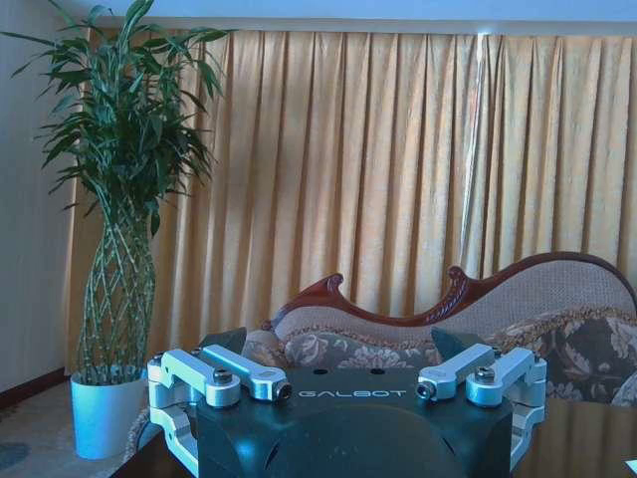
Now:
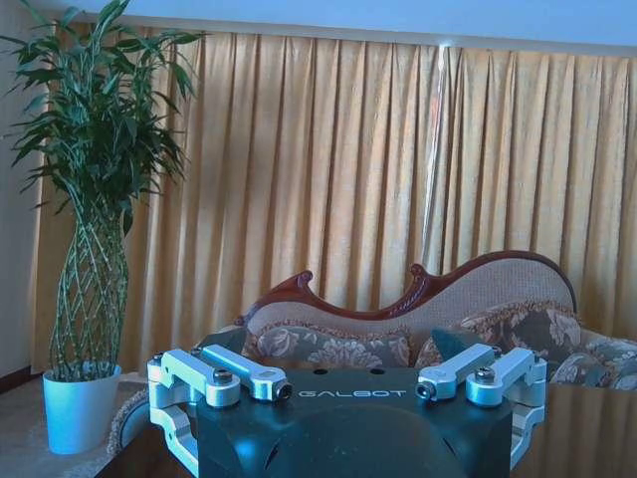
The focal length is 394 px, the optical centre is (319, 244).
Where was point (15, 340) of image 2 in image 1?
[49, 341]
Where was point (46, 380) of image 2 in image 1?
[73, 383]
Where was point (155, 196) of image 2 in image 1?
[184, 198]
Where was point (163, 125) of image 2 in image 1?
[190, 125]
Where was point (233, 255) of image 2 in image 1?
[261, 257]
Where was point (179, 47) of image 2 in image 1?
[208, 46]
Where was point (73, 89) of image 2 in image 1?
[100, 89]
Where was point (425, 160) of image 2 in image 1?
[463, 157]
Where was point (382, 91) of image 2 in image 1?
[416, 84]
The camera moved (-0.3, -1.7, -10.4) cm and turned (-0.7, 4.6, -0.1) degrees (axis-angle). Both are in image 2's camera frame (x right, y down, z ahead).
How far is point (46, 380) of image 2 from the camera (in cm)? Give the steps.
Same point in image 1: (73, 383)
Lens distortion: small
With the camera's turn undone = (73, 383) rotated by (0.7, -4.6, 0.1) degrees = (28, 385)
Shift in x = 28 − 46 = -18 px
Pixels from centre = 28 − 319 = -291 px
Depth = (focal length × move right − pixels from centre × move ahead) / shift = (394 × (-0.3) − (-291) × (-10.4)) / (-18) = (-118.2 − 3026.4) / (-18) = -3144.6 / (-18) = 174.7 cm
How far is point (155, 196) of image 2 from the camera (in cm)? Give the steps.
Same point in image 1: (184, 198)
Lens distortion: small
With the camera's turn undone = (184, 198) rotated by (0.7, -4.6, 0.1) degrees = (147, 191)
Shift in x = 147 − 155 = -8 px, too small to triangulate
Depth ≈ 253.6 cm
